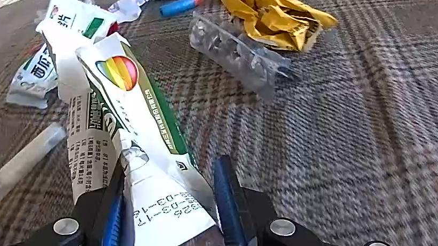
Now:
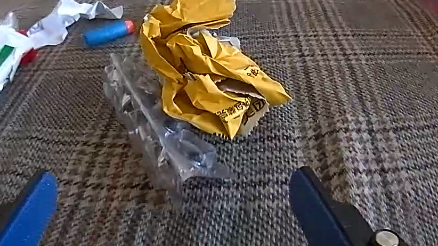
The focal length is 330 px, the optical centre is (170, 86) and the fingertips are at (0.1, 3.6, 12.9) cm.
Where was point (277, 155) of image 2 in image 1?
[332, 65]
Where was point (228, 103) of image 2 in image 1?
[294, 23]
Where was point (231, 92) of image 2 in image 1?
[295, 17]
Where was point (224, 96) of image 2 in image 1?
[291, 19]
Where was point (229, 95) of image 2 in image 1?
[295, 18]
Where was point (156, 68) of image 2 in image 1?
[236, 11]
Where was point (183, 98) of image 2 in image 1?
[261, 26]
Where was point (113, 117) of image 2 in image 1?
[201, 58]
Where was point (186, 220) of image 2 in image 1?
[276, 108]
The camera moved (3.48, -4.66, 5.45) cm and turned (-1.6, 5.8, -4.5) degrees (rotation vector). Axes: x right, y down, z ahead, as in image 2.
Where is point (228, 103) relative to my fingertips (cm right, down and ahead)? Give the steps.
In image 1: (294, 23)
Lens distortion: large, but it has little effect on this depth
Corrected for the turn = (294, 23) rotated by (1.6, -5.8, 4.5) degrees = (262, 24)
Shift in y = 24 - 103 = -79 px
Pixels from centre = 24 - 86 = -62 px
Depth = (focal length * move down - pixels from centre * move ahead) / shift = (330 * (-4.66) - (-62) * 5.45) / (-79) = (-1537.8 - (-337.9)) / (-79) = -1199.9 / (-79) = 15.2 cm
Right of the camera = (x - centre x) * depth / focal length = (228 - 170) * 15.2 / 330 = 2.7 cm
Down from the camera = (y - centre y) * depth / focal length = (103 - 86) * 15.2 / 330 = 0.8 cm
Offset = (right, down, depth) - fingertips = (2.7, 0.8, 15.2) - (0.1, 3.6, 12.9) = (2.6, -2.8, 2.3) cm
Would the fingertips close on that exact spot? no
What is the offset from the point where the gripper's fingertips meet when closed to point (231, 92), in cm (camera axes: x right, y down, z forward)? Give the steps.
In image 1: (295, 17)
Lens distortion: too large to triangulate
Estimated depth ~ 14.9 cm
Right of the camera = (x - centre x) * depth / focal length = (231 - 170) * 14.9 / 330 = 2.8 cm
Down from the camera = (y - centre y) * depth / focal length = (92 - 86) * 14.9 / 330 = 0.3 cm
Offset = (right, down, depth) - fingertips = (2.8, 0.3, 14.9) - (0.1, 3.6, 12.9) = (2.7, -3.3, 2.0) cm
Would the fingertips close on that exact spot? no
